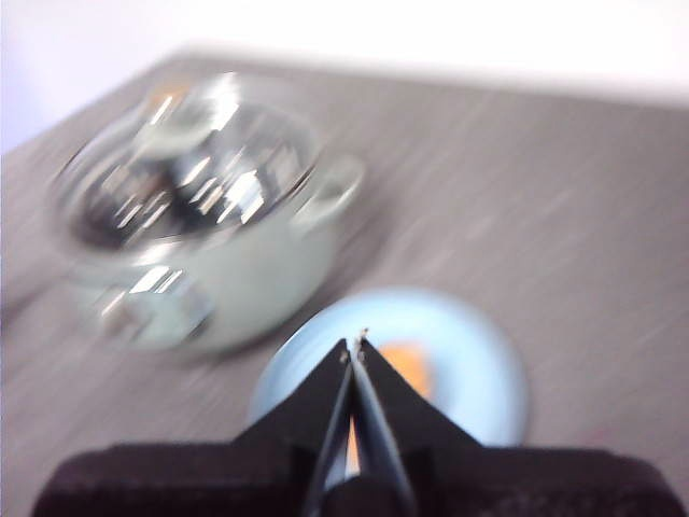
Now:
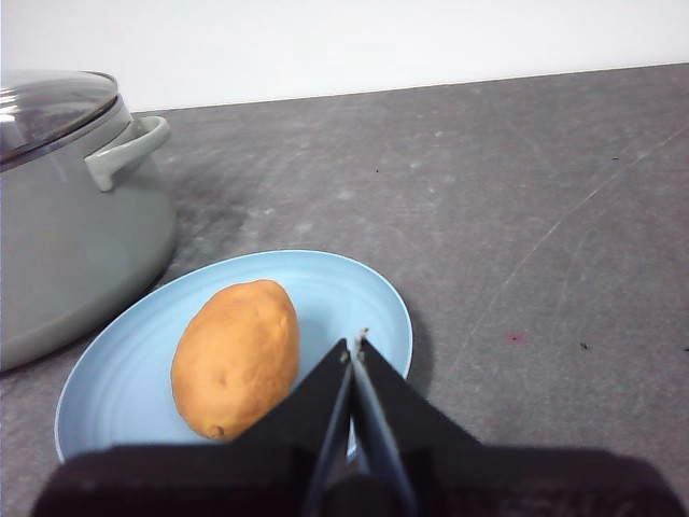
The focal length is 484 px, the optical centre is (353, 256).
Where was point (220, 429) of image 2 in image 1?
hidden
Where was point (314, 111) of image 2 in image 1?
[466, 97]
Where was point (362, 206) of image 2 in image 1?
[500, 241]
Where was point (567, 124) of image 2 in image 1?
out of view
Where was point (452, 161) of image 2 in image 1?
[597, 203]
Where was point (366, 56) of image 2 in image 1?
[530, 46]
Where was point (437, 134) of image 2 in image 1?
[588, 161]
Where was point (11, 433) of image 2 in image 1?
[226, 402]
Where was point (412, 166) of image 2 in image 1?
[556, 200]
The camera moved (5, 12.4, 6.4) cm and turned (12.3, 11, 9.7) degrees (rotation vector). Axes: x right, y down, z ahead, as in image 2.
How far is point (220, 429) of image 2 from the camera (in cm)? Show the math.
In image 1: hidden, so can't triangulate
Depth by eye ~ 22.7 cm
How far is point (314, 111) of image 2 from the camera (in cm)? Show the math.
In image 1: (466, 97)
Lens distortion: small
Corrected for the turn = (466, 97) rotated by (-12.3, -11, -9.7) degrees = (350, 200)
Shift in y = 200 - 111 = 89 px
Pixels from centre = 200 - 256 = -56 px
Depth = (focal length * move down - pixels from centre * move ahead) / shift = (484 * 12.4 - (-56) * 6.4) / 89 = (6001.6 - (-358.4)) / 89 = 6360 / 89 = 71.5 cm
